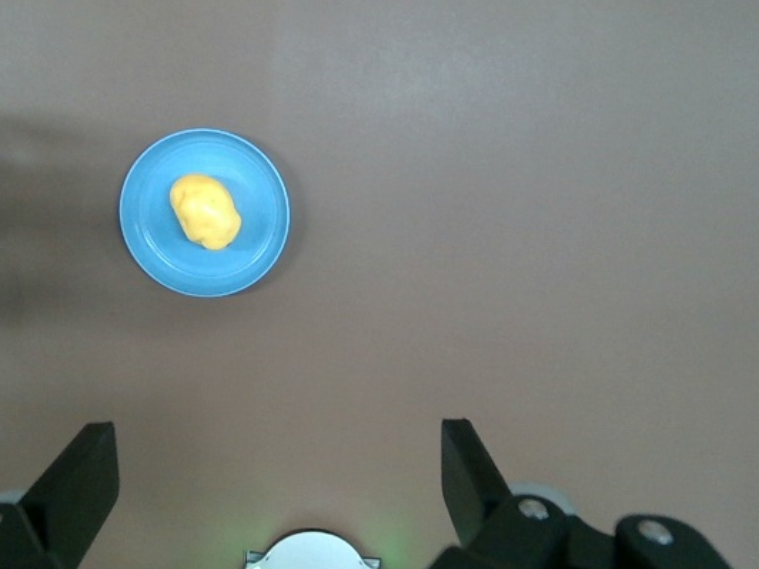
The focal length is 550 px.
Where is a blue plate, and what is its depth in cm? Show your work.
Location: (184, 265)
Edges: (120, 212), (288, 212)
Apparent span = 288 − 120 = 168 px
Actual span ≈ 19.8 cm
Depth = focal length × actual span ÷ apparent span = 550 × 19.8 ÷ 168 = 64.8 cm
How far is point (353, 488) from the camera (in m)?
0.729
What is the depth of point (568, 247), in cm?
67.5
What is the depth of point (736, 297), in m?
0.686
